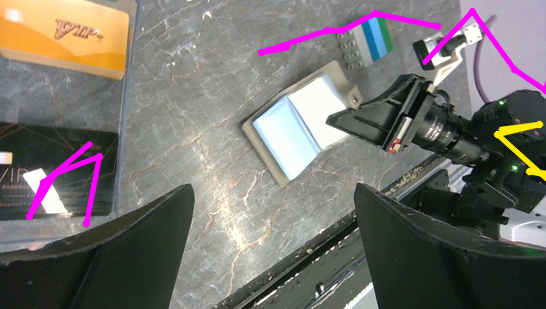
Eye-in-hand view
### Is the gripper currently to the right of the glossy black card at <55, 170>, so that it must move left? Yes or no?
yes

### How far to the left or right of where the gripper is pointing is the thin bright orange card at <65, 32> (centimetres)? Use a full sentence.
To be in line with the thin bright orange card at <65, 32>, the fingertips should slide 17 cm left.

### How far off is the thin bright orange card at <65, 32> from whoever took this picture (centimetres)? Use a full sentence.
The distance between the lens and the thin bright orange card at <65, 32> is 23 cm.

